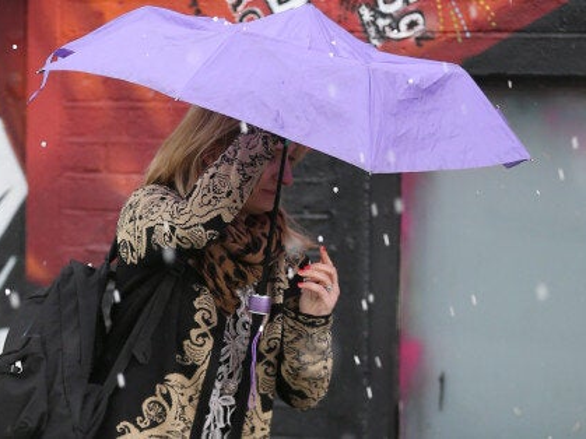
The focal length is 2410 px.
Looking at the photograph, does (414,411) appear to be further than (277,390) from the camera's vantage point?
Yes

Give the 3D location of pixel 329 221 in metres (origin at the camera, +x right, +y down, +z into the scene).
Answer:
(0.15, 0.01, 10.26)

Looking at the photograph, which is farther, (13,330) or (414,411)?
(414,411)

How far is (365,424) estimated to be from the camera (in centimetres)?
1035

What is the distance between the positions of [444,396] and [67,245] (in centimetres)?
177

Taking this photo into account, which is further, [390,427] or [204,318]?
[390,427]

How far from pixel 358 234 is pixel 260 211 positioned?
4222mm

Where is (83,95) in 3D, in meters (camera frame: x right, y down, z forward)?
(-0.91, -0.54, 10.42)

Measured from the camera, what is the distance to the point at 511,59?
32.9ft

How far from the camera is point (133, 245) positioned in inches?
223

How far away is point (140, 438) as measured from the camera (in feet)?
18.6

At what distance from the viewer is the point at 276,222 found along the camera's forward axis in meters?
5.96

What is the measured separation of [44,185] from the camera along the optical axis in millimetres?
10562

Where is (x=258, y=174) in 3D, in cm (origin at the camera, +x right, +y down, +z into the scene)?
(-8, -11, 562)

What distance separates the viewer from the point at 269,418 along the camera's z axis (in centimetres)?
619

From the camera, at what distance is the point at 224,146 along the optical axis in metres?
5.94

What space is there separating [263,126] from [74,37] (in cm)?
565

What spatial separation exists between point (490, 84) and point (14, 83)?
7.12 ft

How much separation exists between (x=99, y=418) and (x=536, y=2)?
4784 millimetres

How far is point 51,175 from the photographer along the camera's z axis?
34.6 feet

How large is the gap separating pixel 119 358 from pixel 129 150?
468 centimetres
